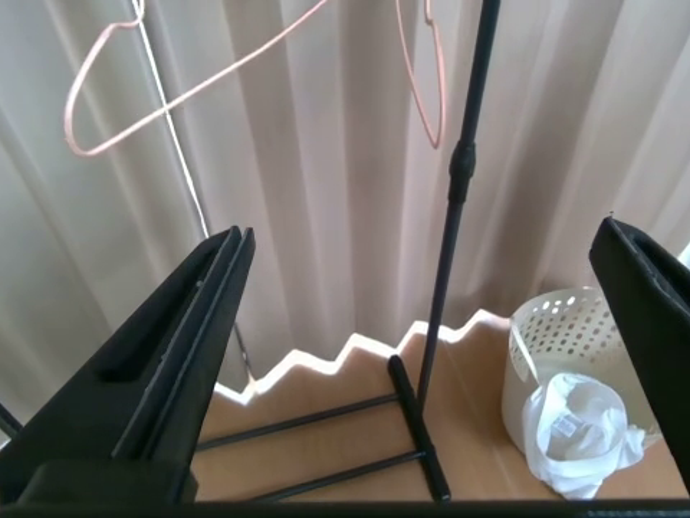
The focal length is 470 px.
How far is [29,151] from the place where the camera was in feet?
2.446

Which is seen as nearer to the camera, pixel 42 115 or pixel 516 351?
pixel 42 115

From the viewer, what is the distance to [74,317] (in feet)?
3.311

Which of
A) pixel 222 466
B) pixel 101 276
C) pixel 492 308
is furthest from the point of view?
pixel 492 308

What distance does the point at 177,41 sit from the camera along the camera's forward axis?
2.219 feet

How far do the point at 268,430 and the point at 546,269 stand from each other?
2.810ft

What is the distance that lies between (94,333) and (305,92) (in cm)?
69.2

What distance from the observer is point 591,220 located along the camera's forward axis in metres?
1.193

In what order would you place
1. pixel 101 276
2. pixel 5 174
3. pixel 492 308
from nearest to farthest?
pixel 5 174
pixel 101 276
pixel 492 308

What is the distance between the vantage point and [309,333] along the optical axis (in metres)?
1.236

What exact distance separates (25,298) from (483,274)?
100.9cm

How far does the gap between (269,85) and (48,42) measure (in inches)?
11.61

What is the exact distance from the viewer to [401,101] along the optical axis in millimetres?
814

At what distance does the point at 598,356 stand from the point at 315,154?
3.043ft

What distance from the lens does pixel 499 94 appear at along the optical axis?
0.869m

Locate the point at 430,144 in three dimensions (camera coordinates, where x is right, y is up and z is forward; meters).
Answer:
(0.167, 0.219, 0.893)

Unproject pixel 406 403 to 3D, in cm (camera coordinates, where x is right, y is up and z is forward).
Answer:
(16.6, -38.1, 123.6)

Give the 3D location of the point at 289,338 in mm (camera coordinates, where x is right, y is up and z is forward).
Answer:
(-141, -211, 1273)

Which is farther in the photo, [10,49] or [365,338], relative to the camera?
[365,338]

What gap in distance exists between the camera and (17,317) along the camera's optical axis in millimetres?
970

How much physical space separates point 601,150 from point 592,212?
7.98 inches

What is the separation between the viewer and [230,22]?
70.2 cm

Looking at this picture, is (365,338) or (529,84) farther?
(365,338)
